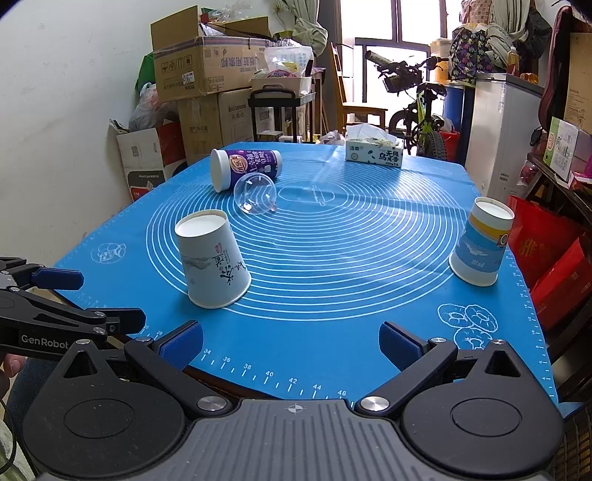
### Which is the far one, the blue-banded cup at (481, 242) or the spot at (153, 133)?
Probably the spot at (153, 133).

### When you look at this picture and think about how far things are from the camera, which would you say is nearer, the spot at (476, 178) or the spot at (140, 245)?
The spot at (140, 245) is closer to the camera.

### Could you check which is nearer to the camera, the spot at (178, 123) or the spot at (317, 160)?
The nearer one is the spot at (317, 160).

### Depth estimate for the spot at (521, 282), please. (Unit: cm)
Depth: 26.6 cm.

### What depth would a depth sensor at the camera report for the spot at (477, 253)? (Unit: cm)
The depth is 25.7 cm.

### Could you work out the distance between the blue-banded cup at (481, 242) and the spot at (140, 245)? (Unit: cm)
Around 44.6 cm.

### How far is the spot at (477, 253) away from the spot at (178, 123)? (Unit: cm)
It's about 123.1 cm.

